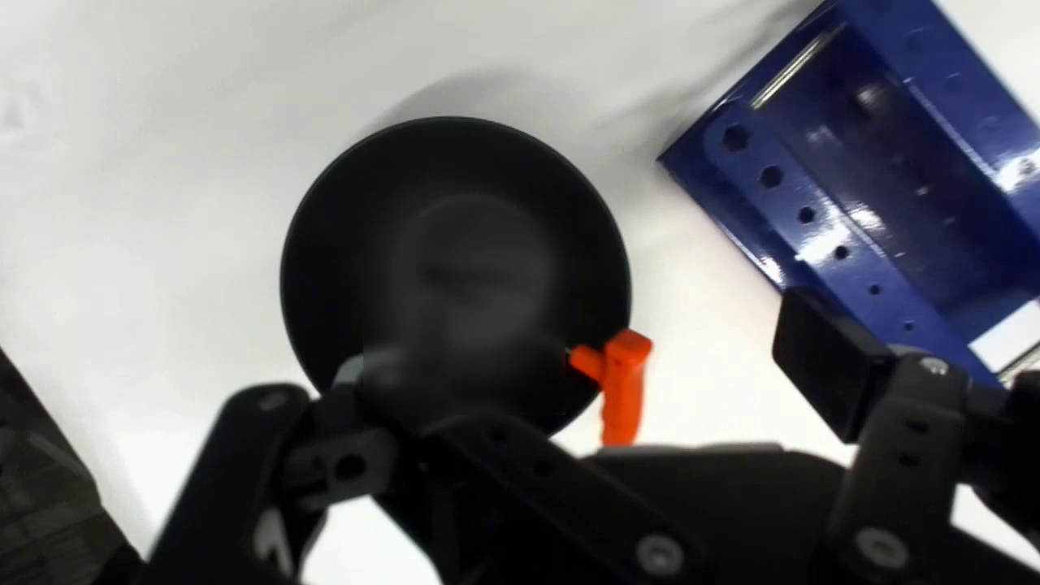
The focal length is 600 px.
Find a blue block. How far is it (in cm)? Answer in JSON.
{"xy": [877, 187], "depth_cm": 33.1}
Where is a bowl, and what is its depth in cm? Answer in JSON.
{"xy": [462, 244], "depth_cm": 37.3}
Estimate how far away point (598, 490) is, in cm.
7.8
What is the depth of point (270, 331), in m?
0.411
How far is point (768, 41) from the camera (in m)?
0.340
